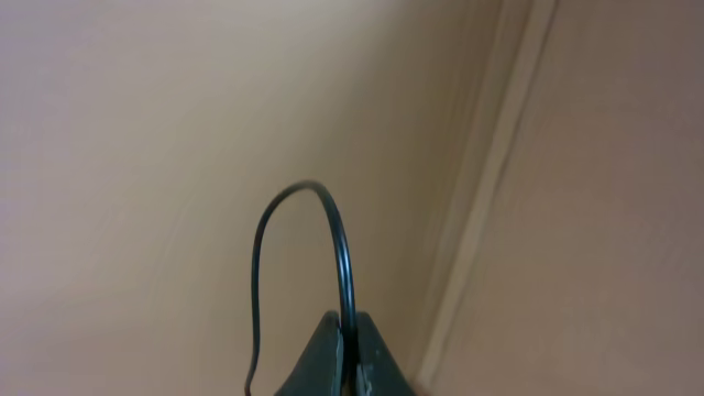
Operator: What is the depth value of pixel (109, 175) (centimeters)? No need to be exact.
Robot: ~29 cm
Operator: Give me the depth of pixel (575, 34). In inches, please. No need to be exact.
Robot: ~12 in
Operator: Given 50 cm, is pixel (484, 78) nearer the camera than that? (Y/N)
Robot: Y
